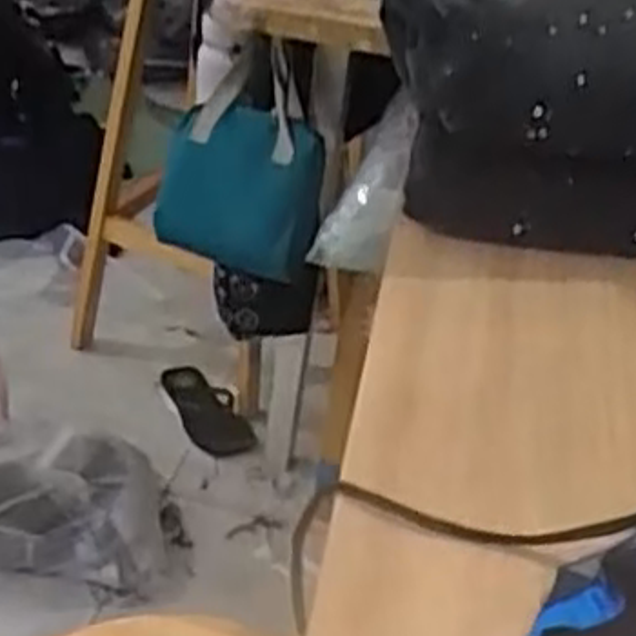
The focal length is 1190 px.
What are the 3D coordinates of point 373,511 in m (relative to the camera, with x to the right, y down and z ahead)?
(0.032, 0.111, 0.679)

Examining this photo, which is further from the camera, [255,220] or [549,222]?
[255,220]

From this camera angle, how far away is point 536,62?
857mm

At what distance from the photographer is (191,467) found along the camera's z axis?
1.815 meters

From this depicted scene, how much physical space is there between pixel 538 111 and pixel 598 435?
0.785ft

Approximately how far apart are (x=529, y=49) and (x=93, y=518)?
924 millimetres

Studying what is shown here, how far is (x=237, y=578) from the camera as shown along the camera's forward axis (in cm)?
161.0

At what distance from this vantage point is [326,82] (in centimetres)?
130.6

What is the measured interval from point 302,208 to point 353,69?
0.187 meters

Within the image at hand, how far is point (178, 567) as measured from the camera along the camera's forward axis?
5.191 feet

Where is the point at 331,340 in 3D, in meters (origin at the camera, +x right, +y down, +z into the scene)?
(0.021, 0.038, 1.912)

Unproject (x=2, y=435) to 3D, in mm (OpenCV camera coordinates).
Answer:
(-437, 161, 1612)

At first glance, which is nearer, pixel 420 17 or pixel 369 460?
pixel 369 460

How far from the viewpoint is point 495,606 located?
0.625 metres

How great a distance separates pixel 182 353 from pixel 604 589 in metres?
1.586

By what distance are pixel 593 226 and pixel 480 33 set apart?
174mm

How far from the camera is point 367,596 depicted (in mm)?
618

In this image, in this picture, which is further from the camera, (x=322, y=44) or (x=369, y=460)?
(x=322, y=44)

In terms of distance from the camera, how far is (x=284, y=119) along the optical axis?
137.8cm

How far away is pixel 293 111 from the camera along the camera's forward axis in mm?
1347

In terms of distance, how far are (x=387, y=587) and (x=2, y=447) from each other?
3.420ft

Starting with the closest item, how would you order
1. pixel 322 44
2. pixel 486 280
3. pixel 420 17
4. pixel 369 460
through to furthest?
pixel 369 460 → pixel 486 280 → pixel 420 17 → pixel 322 44

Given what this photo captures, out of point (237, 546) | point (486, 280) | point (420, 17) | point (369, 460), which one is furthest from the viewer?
point (237, 546)
